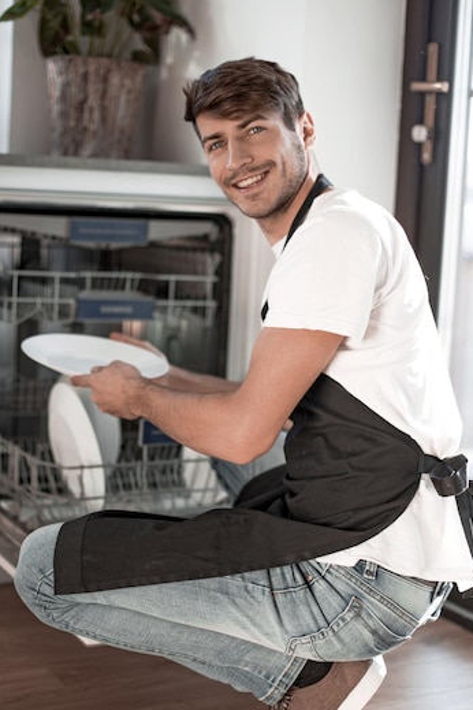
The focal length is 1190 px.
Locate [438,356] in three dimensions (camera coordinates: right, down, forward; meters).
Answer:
(0.31, 0.00, 1.83)

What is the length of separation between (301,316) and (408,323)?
193mm

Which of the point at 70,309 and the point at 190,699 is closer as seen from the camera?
the point at 190,699

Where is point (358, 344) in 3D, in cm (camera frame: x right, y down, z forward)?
(17, -2, 169)

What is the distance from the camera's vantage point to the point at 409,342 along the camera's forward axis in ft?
5.78

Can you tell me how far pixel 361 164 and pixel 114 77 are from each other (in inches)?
26.2

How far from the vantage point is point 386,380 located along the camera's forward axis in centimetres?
173

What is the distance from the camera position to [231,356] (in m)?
2.81

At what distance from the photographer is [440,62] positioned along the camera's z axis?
267cm

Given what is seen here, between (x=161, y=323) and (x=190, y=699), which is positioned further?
(x=161, y=323)

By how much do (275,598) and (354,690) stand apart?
0.22m

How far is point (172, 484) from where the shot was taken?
2.72m

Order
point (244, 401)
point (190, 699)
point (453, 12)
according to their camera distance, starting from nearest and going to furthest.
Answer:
point (244, 401) < point (190, 699) < point (453, 12)

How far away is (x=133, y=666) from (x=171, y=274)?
980 millimetres

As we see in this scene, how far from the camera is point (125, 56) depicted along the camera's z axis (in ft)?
10.6

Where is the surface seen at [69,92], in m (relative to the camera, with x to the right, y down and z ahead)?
(-0.41, -0.65, 2.95)

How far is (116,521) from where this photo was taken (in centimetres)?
186

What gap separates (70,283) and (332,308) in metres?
1.32

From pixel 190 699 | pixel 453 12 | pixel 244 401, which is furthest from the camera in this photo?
pixel 453 12

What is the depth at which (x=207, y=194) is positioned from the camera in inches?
106

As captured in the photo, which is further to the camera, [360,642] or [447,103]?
[447,103]

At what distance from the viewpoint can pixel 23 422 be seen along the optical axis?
9.31ft

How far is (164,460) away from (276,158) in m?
1.02
